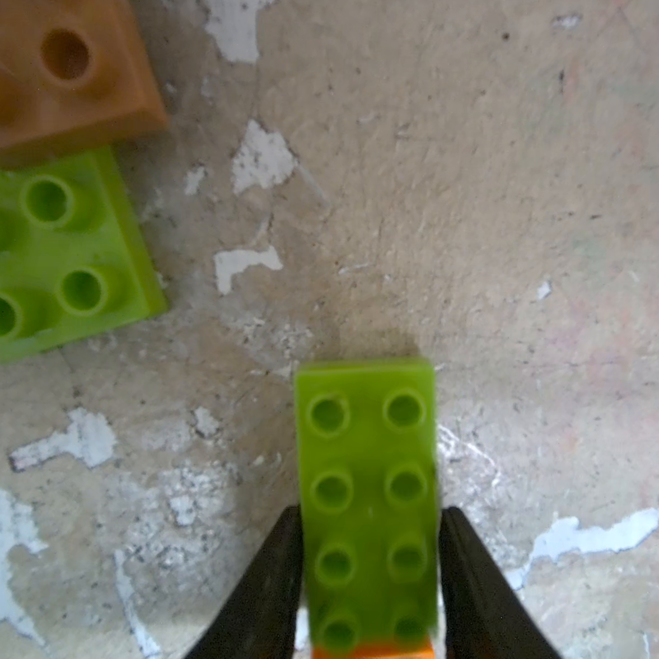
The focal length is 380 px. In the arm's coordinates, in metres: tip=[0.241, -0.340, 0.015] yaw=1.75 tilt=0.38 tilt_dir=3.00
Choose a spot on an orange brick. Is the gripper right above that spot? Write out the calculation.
Orange brick: at (36, 65)
Going straight down, the gripper lands at: (377, 529)
Offset right in the picture ~ -0.057 m
Offset up in the picture ~ 0.092 m
Picture right, in the arm's axes = (cos(yaw), sin(yaw)) = (cos(1.75), sin(1.75)) = (-0.178, 0.984)
Picture up, in the arm's axes = (-sin(yaw), cos(yaw)) = (-0.984, -0.178)
Move = offset right * picture right + offset up * picture up = -0.057 * (-0.178, 0.984) + 0.092 * (-0.984, -0.178) = (-0.080, -0.072) m
New position = tip + move = (0.241, -0.340) + (-0.080, -0.072) = (0.161, -0.412) m
Length of the move = sqrt((-0.080)**2 + (-0.072)**2) = 0.108 m
Lined up (within 0.02 m)? 0.108 >= 0.02, so no
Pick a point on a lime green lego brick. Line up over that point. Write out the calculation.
Lime green lego brick: at (364, 403)
Going straight down, the gripper lands at: (377, 529)
Offset right in the picture ~ -0.004 m
Offset up in the picture ~ 0.034 m
Picture right, in the arm's axes = (cos(yaw), sin(yaw)) = (cos(1.75), sin(1.75)) = (-0.178, 0.984)
Picture up, in the arm's axes = (-sin(yaw), cos(yaw)) = (-0.984, -0.178)
Move = offset right * picture right + offset up * picture up = -0.004 * (-0.178, 0.984) + 0.034 * (-0.984, -0.178) = (-0.033, -0.010) m
New position = tip + move = (0.241, -0.340) + (-0.033, -0.010) = (0.208, -0.350) m
Length of the move = sqrt((-0.033)**2 + (-0.010)**2) = 0.034 m
Lined up already (within 0.02 m)? 0.034 >= 0.02, so no
